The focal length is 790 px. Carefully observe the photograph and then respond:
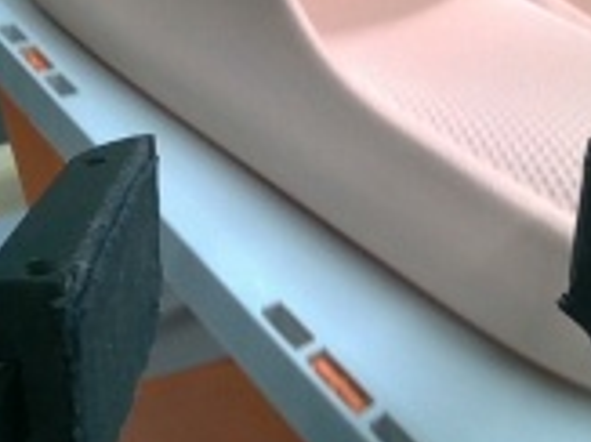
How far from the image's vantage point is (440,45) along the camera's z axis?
0.553 ft

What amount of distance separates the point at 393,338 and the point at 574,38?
8.6cm

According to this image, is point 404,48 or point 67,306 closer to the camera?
point 67,306

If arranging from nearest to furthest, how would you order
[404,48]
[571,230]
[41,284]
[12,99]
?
[41,284] < [571,230] < [404,48] < [12,99]

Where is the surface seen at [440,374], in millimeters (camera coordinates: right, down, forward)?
(24, 26, 135)

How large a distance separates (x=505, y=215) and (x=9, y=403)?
86mm

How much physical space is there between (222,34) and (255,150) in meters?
0.024

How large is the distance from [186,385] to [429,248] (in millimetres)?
61

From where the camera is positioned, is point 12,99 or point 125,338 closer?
point 125,338

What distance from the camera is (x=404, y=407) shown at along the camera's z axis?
0.414 feet

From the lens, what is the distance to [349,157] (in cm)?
14.4

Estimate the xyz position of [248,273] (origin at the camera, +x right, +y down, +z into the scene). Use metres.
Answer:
(-0.008, 0.009, 0.141)

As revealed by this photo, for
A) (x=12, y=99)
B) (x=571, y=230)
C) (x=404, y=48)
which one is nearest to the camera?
(x=571, y=230)

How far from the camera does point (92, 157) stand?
93 millimetres

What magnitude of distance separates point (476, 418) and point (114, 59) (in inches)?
4.45

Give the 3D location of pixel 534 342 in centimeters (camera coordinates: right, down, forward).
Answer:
(4.0, 2.0, 13.5)

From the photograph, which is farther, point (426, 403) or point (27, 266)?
point (426, 403)

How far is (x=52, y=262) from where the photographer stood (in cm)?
7.2

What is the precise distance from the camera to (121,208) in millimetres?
84

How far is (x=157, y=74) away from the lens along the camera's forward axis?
0.172 meters

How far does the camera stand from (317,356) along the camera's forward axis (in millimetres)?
130

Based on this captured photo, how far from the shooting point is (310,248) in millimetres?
154

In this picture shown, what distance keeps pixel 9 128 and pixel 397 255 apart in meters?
0.110
